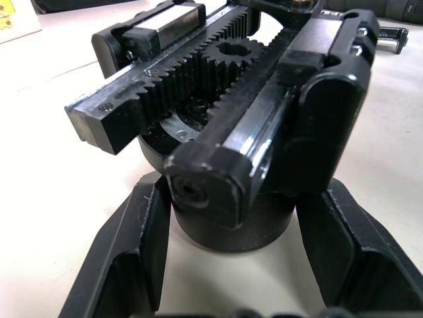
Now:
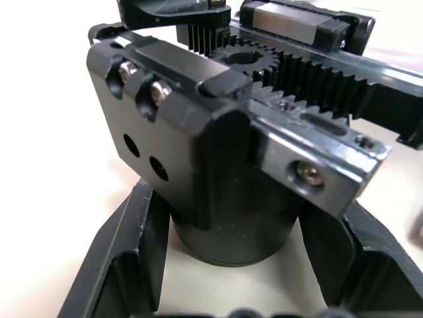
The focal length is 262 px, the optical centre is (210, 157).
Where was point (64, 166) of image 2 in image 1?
[105, 152]
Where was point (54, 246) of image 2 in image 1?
[70, 211]
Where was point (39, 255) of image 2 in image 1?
[58, 214]
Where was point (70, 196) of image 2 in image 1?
[98, 176]
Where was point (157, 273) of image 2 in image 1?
on the gripper
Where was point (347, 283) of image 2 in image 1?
on the gripper
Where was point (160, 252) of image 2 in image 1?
on the gripper
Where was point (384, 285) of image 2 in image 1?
on the gripper
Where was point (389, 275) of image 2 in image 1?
on the gripper
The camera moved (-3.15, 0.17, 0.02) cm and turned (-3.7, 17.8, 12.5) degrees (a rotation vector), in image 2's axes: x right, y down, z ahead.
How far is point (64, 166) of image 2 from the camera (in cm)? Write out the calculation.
Same point in image 1: (105, 152)
Lens distortion: small
Corrected for the turn = (105, 152) rotated by (3.7, -17.8, -12.5) degrees = (-7, 170)
Disparity in x = -7 - 64 = -71 px
Pixels from centre = -7 - 210 = -217 px
Depth = (focal length · move right - pixels from centre · move ahead) / disparity = (262 · (-3.15) - (-217) · 0.02) / (-71) = (-825.3 - (-4.34)) / (-71) = -820.96 / (-71) = 11.6 cm
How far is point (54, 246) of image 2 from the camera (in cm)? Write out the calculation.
Same point in image 1: (70, 211)
Lens distortion: small
Corrected for the turn = (70, 211) rotated by (3.7, -17.8, -12.5) degrees = (-37, 251)
Disparity in x = -37 - 54 = -91 px
Pixels from centre = -37 - 210 = -247 px
Depth = (focal length · move right - pixels from centre · move ahead) / disparity = (262 · (-3.15) - (-247) · 0.02) / (-91) = (-825.3 - (-4.94)) / (-91) = -820.36 / (-91) = 9.0 cm
